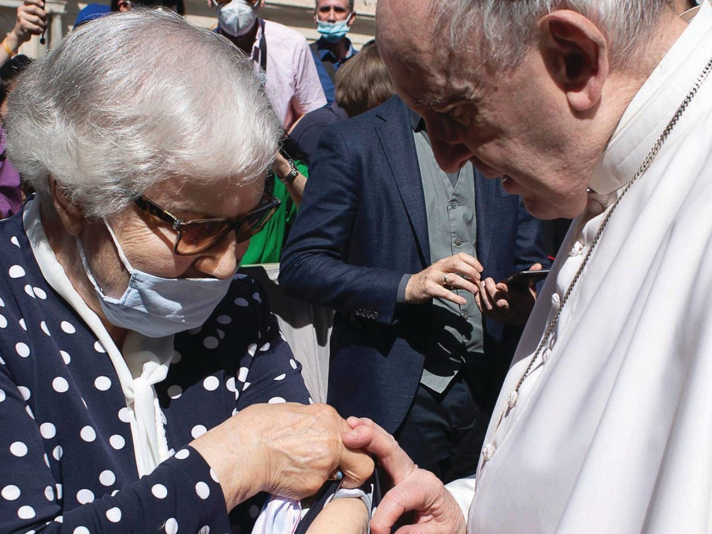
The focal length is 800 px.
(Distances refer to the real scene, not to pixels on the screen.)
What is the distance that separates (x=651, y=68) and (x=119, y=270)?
3.99ft

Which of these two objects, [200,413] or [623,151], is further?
[200,413]

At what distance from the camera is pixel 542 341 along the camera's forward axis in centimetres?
170

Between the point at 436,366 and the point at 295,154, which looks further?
the point at 295,154

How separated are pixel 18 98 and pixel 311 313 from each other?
2.79 m

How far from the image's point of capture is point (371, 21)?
14693mm

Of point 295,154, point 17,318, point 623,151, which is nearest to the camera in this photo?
point 623,151

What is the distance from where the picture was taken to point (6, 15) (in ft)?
43.8

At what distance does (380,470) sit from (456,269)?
0.98 m

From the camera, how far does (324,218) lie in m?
3.04

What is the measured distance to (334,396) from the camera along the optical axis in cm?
314

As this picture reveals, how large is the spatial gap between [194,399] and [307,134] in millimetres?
3031

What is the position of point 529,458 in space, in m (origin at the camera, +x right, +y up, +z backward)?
(0.31, -0.34, -1.42)

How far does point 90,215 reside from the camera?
1.81 m

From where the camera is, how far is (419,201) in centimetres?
298

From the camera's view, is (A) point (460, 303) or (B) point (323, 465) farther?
(A) point (460, 303)

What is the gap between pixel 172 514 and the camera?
1.57 meters

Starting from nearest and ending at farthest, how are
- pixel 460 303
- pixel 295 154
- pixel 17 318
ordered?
pixel 17 318 < pixel 460 303 < pixel 295 154

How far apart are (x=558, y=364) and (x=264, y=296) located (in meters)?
1.07

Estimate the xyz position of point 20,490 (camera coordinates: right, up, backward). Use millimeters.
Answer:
(-623, -415, -1503)

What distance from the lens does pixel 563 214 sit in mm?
1651

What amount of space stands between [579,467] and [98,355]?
44.0 inches

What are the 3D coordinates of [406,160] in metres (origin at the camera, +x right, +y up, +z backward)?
(0.19, 0.40, -3.01)
